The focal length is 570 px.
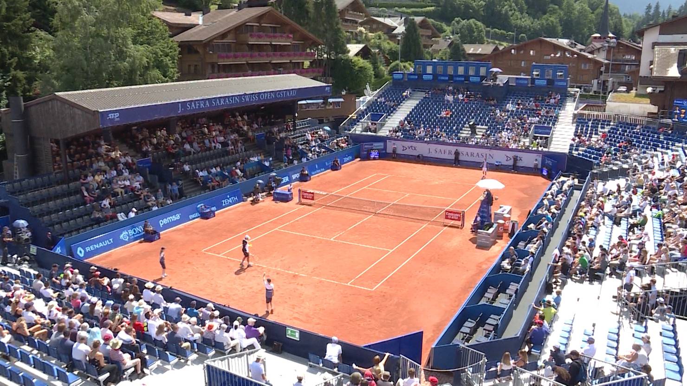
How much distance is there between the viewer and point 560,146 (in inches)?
1784

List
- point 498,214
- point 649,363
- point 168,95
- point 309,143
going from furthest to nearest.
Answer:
point 309,143 → point 168,95 → point 498,214 → point 649,363

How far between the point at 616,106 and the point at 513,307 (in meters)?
38.1

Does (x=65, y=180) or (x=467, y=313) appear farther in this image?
(x=65, y=180)

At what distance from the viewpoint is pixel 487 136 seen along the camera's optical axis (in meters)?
49.1

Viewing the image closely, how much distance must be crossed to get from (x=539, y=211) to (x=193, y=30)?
1580 inches

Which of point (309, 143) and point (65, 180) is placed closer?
point (65, 180)

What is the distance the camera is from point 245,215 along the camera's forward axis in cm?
3288

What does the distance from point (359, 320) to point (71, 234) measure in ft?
50.3

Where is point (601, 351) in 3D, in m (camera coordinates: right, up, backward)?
(7.39, -4.55, -16.34)

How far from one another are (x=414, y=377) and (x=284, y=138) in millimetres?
33541

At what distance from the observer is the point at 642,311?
1880cm

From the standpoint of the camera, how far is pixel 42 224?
1030 inches

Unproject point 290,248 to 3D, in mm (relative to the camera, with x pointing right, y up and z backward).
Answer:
(-2525, -2624, -27094)

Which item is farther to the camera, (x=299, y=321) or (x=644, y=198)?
(x=644, y=198)

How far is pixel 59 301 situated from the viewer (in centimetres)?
1900

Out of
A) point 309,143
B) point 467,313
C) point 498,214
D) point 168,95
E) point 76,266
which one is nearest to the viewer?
point 467,313

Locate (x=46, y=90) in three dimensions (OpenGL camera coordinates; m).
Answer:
(-20.31, 7.05, -39.03)

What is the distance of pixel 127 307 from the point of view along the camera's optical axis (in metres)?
17.8

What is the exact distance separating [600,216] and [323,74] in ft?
150

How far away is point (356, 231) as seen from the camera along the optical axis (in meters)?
29.7

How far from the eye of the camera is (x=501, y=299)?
65.8 feet

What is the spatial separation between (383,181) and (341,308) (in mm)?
21338
